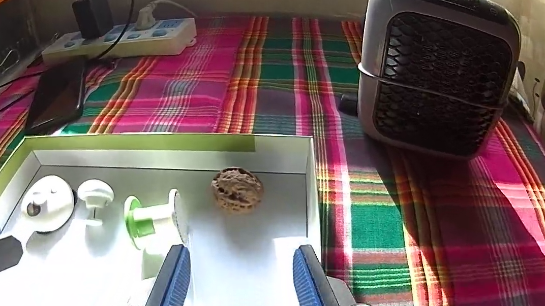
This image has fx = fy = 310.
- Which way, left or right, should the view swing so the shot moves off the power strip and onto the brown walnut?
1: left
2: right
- 2
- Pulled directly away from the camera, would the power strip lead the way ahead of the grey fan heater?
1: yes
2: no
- 1
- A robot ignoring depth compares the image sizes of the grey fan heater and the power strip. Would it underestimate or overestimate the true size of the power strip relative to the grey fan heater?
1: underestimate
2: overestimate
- 1
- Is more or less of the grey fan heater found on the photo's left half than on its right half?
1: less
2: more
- 1
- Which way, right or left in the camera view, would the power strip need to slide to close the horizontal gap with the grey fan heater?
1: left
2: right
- 2
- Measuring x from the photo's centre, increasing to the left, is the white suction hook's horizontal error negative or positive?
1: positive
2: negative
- 1
